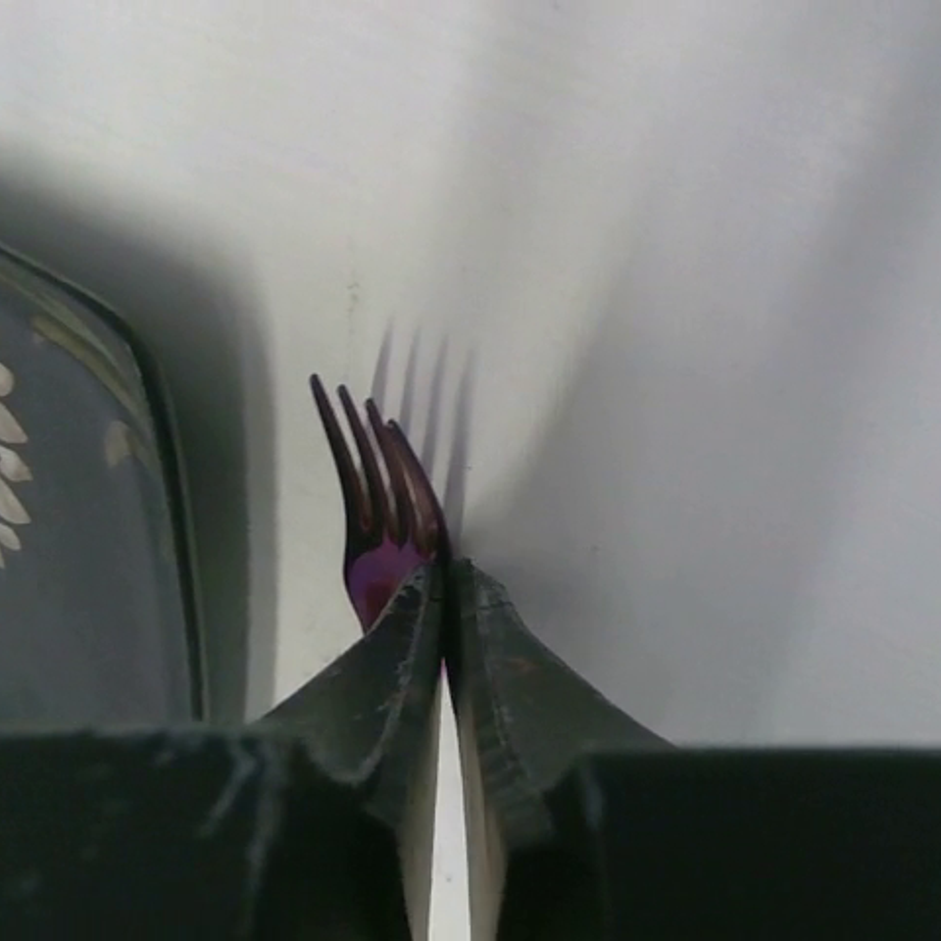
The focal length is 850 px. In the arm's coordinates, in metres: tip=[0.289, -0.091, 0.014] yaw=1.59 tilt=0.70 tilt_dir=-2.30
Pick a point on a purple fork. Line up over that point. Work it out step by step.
Purple fork: at (395, 514)
Spot straight below the gripper: (458, 575)
Gap right in the picture ≈ -0.014 m
Gap up in the picture ≈ 0.009 m
Picture right, in the arm's axes = (cos(yaw), sin(yaw)) = (cos(1.59), sin(1.59)) = (-0.019, 1.000)
Picture up, in the arm's axes = (-sin(yaw), cos(yaw)) = (-1.000, -0.019)
Move = gap right × picture right + gap up × picture up = -0.014 × (-0.019, 1.000) + 0.009 × (-1.000, -0.019) = (-0.009, -0.014) m
Target = tip + move = (0.289, -0.091) + (-0.009, -0.014) = (0.280, -0.105) m
Distance to move = √((-0.009)² + (-0.014)²) = 0.017 m
Lined up to begin with (within 0.02 m)? 0.017 < 0.02, so yes
